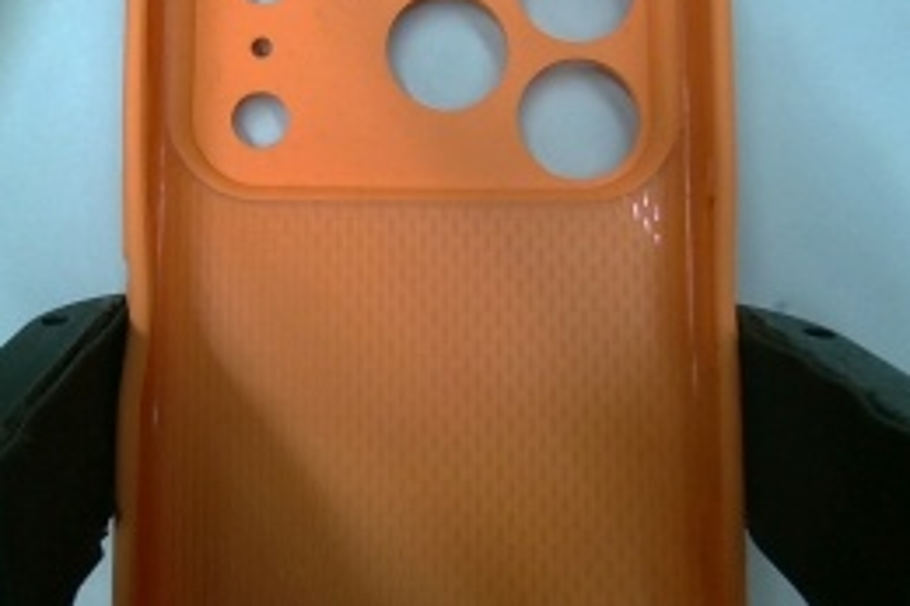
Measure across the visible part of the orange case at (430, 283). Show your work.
True size: about 6.6 cm
Endpoints: (131, 283), (733, 283)
Apparent size = 733 - 131 = 602 px
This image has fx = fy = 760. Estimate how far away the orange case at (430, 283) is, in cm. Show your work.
Distance = focal length * true size / apparent size = 760 * 6.6 / 602 = 8.3 cm
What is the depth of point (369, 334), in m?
0.088
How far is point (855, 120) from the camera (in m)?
0.107
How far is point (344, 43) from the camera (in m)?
0.091
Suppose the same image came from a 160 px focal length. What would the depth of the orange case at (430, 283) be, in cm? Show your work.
Distance = focal length * true size / apparent size = 160 * 6.6 / 602 = 1.8 cm
